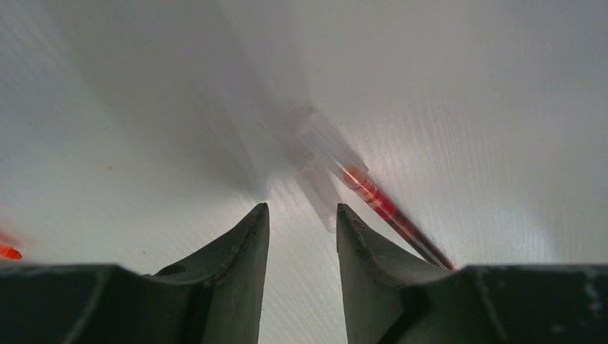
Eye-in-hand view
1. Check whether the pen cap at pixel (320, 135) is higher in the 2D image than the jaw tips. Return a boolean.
True.
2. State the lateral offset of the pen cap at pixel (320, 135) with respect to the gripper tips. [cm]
0.8 cm to the right.
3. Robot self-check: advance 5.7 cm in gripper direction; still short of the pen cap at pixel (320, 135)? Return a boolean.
False
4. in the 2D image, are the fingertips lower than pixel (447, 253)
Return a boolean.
False.
